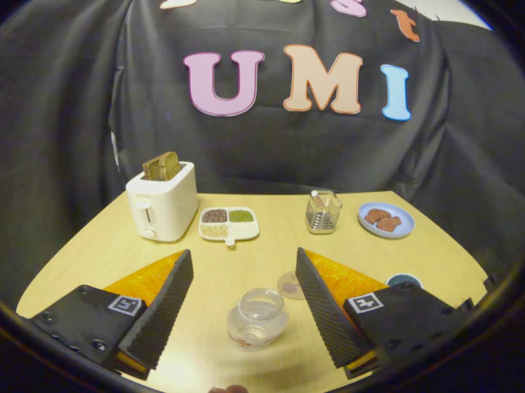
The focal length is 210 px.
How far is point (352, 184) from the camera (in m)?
0.880
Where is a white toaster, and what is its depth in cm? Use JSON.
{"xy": [164, 203], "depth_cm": 41.0}
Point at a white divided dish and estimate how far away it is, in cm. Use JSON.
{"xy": [240, 230], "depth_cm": 51.8}
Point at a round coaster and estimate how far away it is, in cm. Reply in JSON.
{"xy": [290, 291], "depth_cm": 34.1}
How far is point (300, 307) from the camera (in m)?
0.302
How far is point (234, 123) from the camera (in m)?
0.743
